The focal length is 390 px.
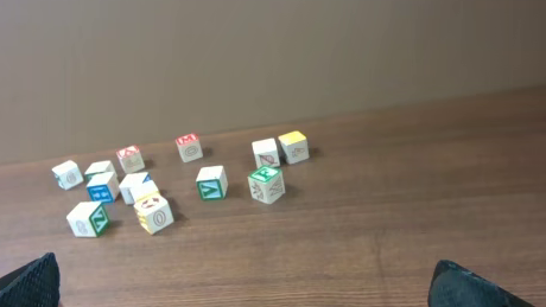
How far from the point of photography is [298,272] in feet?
1.133

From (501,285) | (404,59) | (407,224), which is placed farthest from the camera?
(404,59)

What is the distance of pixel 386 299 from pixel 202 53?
1.398ft

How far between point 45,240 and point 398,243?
39.7 cm

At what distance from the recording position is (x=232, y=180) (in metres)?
0.498

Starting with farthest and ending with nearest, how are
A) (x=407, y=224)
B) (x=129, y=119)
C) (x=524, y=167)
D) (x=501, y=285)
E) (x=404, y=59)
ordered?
(x=129, y=119) > (x=404, y=59) > (x=524, y=167) > (x=407, y=224) > (x=501, y=285)

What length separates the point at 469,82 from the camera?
1.959 ft

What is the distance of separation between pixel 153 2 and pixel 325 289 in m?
0.451

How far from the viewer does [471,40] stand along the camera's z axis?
56.5 cm

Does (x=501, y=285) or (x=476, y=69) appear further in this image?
(x=476, y=69)

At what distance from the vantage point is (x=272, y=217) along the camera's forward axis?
41.9 centimetres

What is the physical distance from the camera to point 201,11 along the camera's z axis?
0.546 m

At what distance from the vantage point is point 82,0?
0.538 m

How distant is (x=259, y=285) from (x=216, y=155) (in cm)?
26.4

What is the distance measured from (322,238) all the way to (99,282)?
0.222 m

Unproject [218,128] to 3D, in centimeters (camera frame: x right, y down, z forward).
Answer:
(-9.2, -4.2, 64.2)

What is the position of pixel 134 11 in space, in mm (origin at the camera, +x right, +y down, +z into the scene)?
(-204, -210, 546)

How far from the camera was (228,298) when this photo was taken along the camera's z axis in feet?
1.087

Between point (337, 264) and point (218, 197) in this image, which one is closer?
point (337, 264)

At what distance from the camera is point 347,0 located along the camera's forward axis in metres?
0.539

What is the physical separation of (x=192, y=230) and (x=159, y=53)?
0.980 feet

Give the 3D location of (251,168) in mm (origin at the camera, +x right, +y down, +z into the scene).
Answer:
(-30, 21, 518)

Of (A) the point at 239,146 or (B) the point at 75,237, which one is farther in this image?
(A) the point at 239,146
